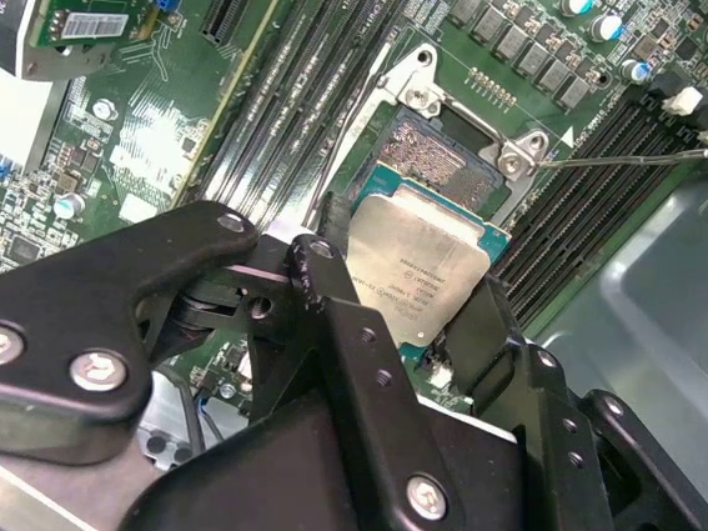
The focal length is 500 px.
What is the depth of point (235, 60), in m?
0.18
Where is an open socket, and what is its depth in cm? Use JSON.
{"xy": [451, 163], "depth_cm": 20.1}
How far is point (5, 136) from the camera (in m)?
0.19
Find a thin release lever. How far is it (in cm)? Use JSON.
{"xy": [627, 156], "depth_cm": 20.0}
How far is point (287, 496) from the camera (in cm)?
6.0
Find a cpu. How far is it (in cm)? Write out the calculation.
Pixel: (421, 266)
Endpoints: (353, 213), (465, 301)
Span in the image = √((465 − 353)² + (301 − 213)²) = 142 px
True span ≈ 4.3 cm
Distance from the camera = focal length × true span / span in the image = 500 × 4.3 / 142 = 15.1 cm
